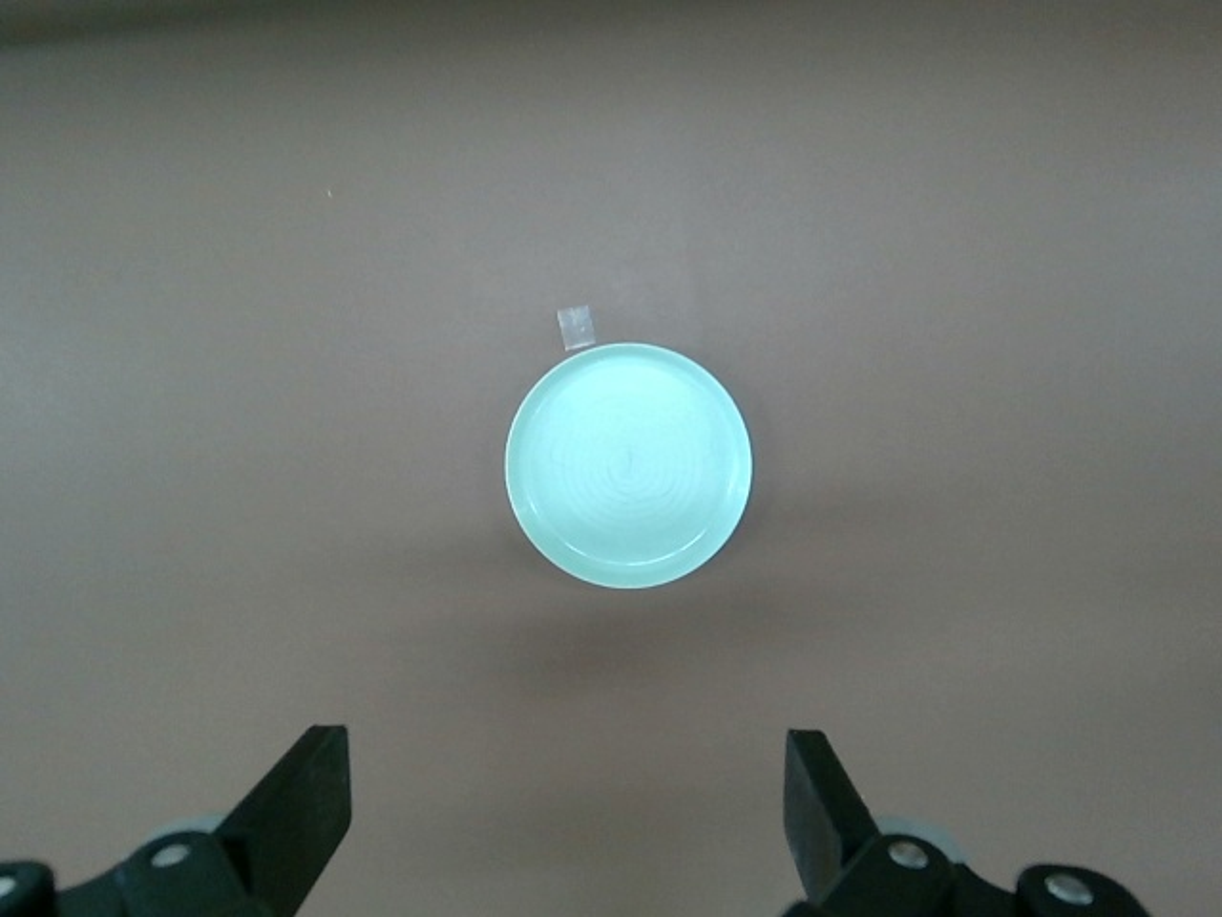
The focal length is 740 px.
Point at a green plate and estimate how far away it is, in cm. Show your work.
Location: (631, 447)
Endpoints: (506, 466), (751, 466)
Span in the image = 751 - 506 = 245 px
Physical span ~ 18.5 cm
Distance = focal length * physical span / span in the image = 740 * 18.5 / 245 = 55.9 cm
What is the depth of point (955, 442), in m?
0.562
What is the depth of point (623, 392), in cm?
56.0
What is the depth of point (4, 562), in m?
0.583
